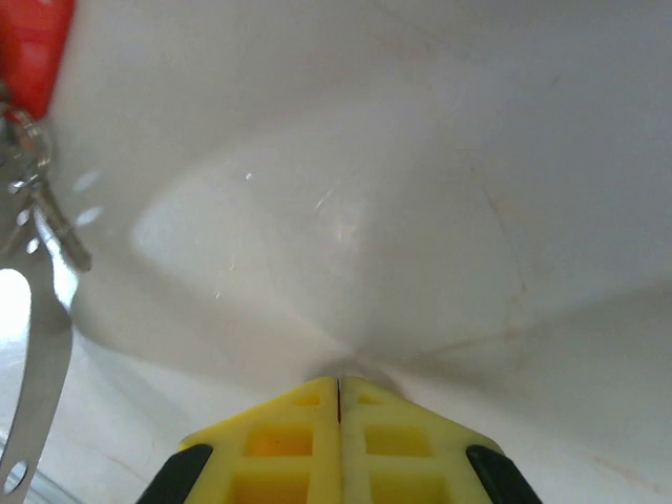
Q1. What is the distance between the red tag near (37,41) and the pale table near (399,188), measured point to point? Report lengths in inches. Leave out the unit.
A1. 3.5

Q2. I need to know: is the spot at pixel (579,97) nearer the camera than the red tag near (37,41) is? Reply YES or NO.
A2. YES

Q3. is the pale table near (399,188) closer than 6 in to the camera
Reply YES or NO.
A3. YES

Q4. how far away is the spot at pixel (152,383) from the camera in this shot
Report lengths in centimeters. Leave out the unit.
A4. 14.4

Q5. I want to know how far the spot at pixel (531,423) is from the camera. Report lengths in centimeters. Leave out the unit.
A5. 9.2

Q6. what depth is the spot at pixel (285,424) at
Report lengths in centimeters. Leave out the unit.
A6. 7.1

